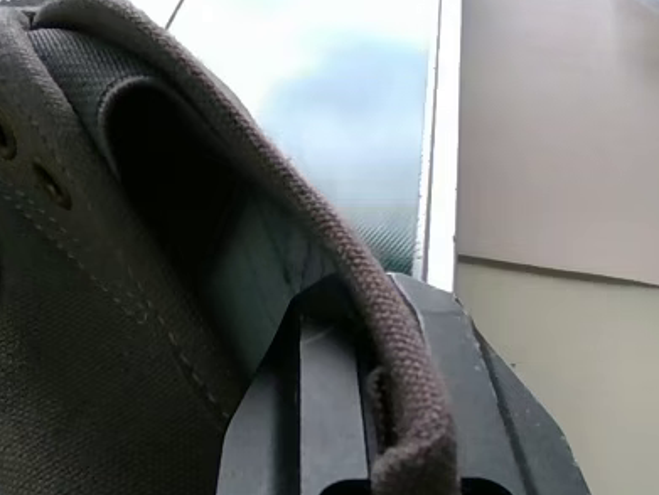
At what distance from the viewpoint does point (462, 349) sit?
7.2 cm

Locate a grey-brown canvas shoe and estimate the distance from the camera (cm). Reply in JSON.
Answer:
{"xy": [90, 347], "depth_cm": 9.3}

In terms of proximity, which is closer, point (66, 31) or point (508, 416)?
point (508, 416)

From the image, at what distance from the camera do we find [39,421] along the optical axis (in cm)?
9.1

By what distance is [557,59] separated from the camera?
315mm

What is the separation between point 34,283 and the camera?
0.096 metres

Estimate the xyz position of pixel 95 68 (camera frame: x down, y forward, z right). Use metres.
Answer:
(-0.023, 0.084, -0.030)

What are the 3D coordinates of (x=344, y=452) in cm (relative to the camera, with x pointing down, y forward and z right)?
(1.9, 6.1, 0.1)

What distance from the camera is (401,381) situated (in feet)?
0.212

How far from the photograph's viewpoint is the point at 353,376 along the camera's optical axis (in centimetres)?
6.7

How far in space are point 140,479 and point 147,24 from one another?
0.058 m

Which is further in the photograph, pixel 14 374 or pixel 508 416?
pixel 14 374

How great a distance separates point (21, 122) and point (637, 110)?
26.9 cm

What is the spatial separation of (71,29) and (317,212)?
44mm

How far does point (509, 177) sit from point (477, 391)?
203 mm

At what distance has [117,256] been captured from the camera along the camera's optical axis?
0.089 meters

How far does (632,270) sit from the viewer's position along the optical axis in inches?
8.91

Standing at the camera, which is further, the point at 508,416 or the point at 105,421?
the point at 105,421
